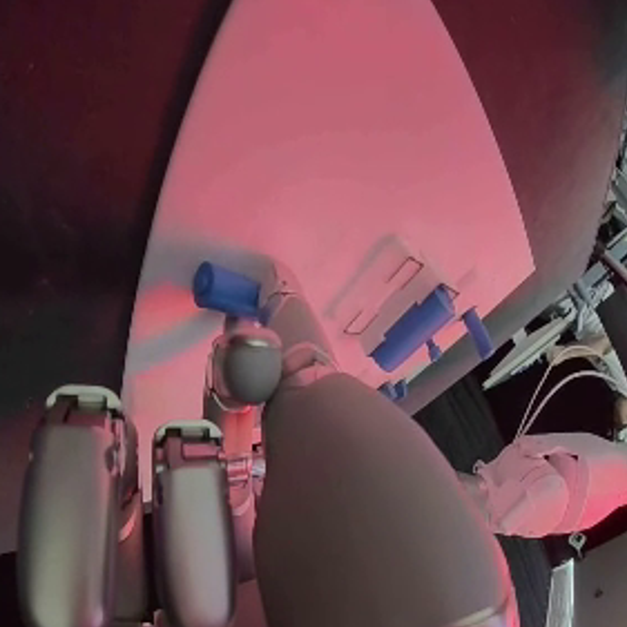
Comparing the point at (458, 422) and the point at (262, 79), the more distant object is the point at (458, 422).
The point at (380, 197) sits 13.1 centimetres from the camera.
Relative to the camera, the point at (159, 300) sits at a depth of 11.1 centimetres.
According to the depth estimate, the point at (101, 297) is 9.9 centimetres from the camera.
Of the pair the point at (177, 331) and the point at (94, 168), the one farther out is the point at (177, 331).
